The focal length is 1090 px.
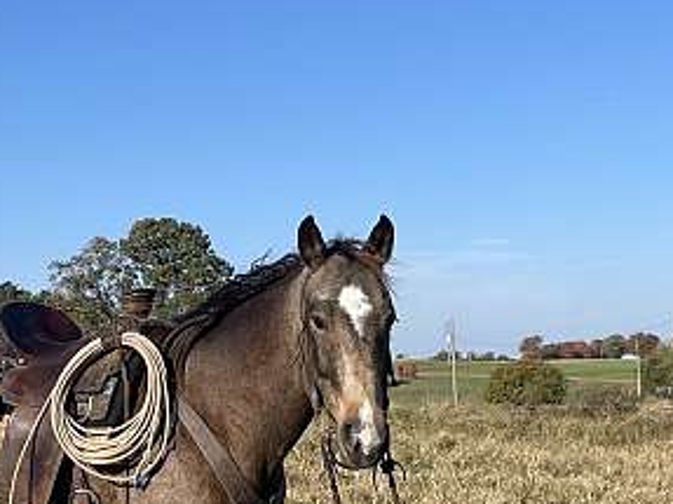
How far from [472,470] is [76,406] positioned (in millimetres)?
8728

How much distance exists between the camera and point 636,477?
12.4m

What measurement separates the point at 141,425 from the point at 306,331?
75 centimetres

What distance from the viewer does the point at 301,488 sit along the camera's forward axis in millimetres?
10949

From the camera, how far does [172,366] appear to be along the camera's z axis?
14.1ft

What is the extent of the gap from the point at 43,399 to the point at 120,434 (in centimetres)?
70

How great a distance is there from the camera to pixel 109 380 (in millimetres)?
4339

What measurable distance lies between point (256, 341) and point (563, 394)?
2637 centimetres

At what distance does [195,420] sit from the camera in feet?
13.3

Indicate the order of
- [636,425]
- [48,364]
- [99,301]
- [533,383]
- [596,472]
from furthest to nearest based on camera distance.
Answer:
[533,383] > [636,425] > [596,472] > [99,301] > [48,364]

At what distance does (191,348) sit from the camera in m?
4.34

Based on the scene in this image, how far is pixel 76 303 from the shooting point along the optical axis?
6680 millimetres

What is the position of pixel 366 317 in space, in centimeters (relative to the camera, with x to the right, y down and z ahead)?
(10, 22, 366)

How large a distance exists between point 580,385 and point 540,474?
25.4 metres

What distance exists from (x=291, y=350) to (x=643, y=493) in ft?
26.7

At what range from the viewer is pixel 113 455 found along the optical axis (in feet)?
13.3

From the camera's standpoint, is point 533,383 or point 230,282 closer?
point 230,282

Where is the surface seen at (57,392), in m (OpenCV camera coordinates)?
(-1.15, 0.58, 4.41)

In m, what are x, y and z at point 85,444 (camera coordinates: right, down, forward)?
(-0.97, 0.75, 4.14)

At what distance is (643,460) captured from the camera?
1379 centimetres

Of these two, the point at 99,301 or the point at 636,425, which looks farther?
the point at 636,425

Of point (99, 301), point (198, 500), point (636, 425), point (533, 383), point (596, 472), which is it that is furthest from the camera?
point (533, 383)

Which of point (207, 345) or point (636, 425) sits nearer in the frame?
point (207, 345)
